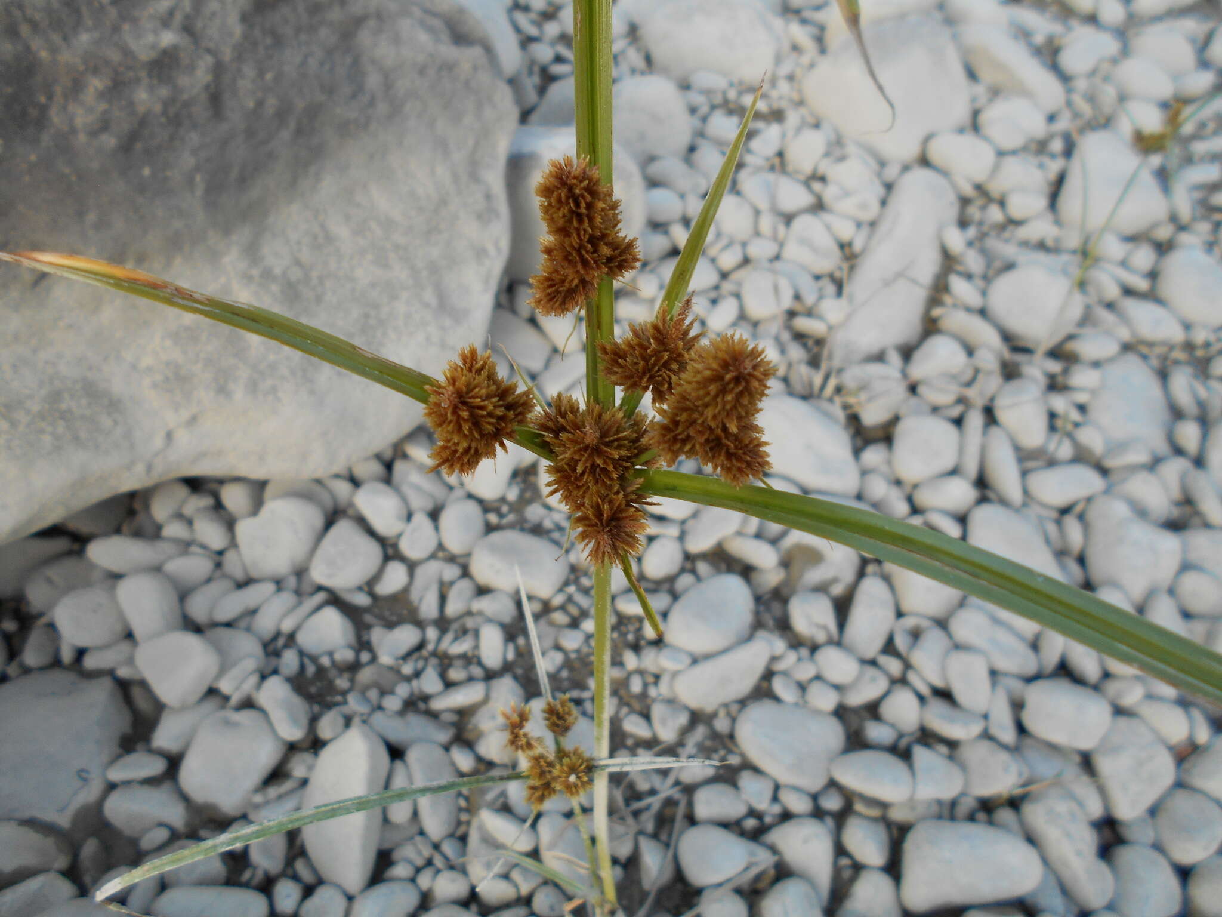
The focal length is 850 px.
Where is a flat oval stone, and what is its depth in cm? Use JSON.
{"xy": [790, 742], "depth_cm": 34.1}
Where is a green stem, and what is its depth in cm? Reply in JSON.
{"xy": [601, 723], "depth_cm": 23.8}
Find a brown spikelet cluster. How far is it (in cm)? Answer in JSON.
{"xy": [596, 474], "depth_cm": 16.7}
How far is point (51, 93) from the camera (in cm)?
32.1
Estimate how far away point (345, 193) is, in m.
0.39
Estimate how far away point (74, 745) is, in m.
0.31
